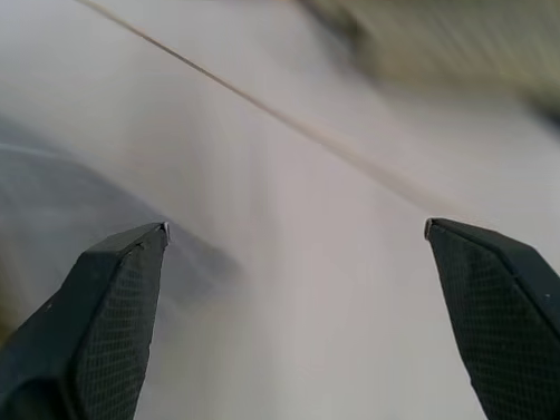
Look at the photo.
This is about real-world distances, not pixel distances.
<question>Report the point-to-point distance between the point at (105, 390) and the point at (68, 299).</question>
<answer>15 mm</answer>
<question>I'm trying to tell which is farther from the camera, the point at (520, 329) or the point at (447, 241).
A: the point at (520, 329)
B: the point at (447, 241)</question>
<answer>B: the point at (447, 241)</answer>
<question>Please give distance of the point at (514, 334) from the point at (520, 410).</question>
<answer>11 mm</answer>
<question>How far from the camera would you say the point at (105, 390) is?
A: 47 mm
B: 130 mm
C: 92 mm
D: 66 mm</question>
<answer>D: 66 mm</answer>
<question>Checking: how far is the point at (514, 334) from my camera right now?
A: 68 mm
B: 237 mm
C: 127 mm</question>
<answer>A: 68 mm</answer>
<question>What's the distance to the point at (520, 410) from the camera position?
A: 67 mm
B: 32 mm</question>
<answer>A: 67 mm</answer>
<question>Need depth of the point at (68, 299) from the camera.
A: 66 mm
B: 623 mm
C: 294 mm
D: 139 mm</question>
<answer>A: 66 mm</answer>
